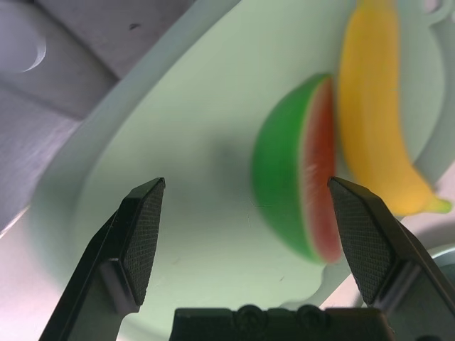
[request] I'm about to grab the watermelon wedge. How wide is it in meters? No need to be exact.
[reply] 0.06
[request] Compute the depth of the banana in camera coordinates. In meters, please. No need to be exact.
[reply] 0.18
[request] From the image, estimate how long the watermelon wedge really is. In meters, please. No need to be exact.
[reply] 0.12
[request] Based on this photo, what's the distance between the banana located at (375, 152) and the watermelon wedge located at (293, 167) in meters? No need to be exact.
[reply] 0.05
